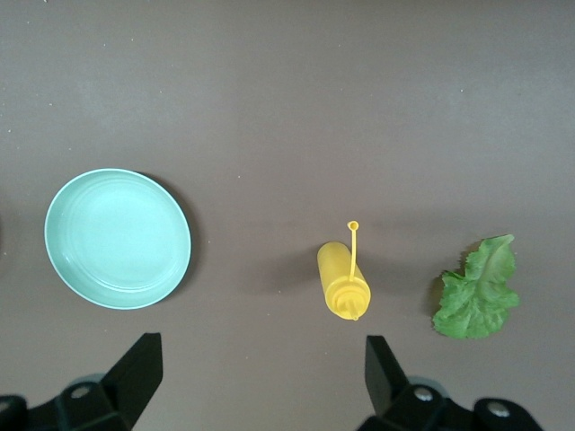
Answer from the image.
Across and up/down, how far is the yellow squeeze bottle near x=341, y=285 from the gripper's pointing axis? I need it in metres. Right 0.066 metres / down 0.033 metres.
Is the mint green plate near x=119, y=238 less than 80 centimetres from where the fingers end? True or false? True.
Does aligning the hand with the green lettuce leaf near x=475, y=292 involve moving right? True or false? True.
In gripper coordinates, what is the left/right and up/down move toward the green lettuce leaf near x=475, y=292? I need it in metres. Right 0.284 metres / down 0.089 metres.
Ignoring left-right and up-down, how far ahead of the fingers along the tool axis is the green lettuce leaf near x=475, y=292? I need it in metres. About 0.327 metres.
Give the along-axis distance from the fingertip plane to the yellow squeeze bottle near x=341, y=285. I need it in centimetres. About 19.1 centimetres.
